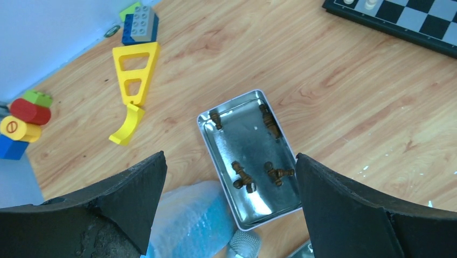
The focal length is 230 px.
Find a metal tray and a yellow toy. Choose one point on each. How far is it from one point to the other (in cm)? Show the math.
Metal tray: pixel (244, 143), depth ~ 40.1 cm
Yellow toy: pixel (121, 137), depth ~ 42.0 cm
Gap across the image ~ 22.2 cm
Depth gap = 42.0 - 40.1 = 1.9 cm
Straight-line distance = sqrt(gap across the image**2 + depth gap**2) = sqrt(22.2**2 + 1.9**2) = 22.3 cm
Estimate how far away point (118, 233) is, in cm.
8.7
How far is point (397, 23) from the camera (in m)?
0.380
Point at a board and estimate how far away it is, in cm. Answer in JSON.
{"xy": [419, 21], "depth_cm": 37.5}
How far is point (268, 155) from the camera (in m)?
0.390
